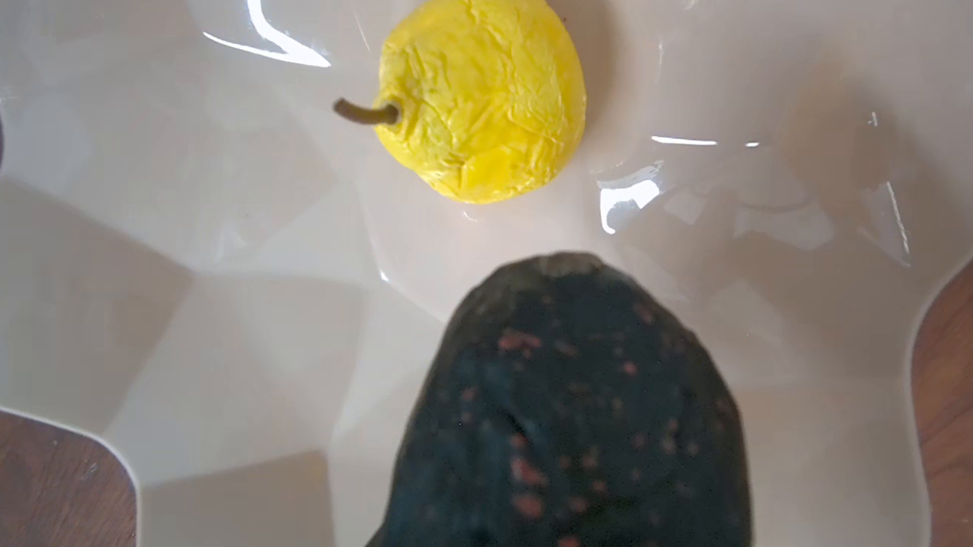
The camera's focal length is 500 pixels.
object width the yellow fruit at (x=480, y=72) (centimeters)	4.8
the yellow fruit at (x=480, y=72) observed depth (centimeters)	11.0
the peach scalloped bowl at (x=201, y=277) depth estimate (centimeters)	16.1
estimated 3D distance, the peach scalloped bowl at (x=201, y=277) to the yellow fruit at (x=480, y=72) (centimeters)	11.7
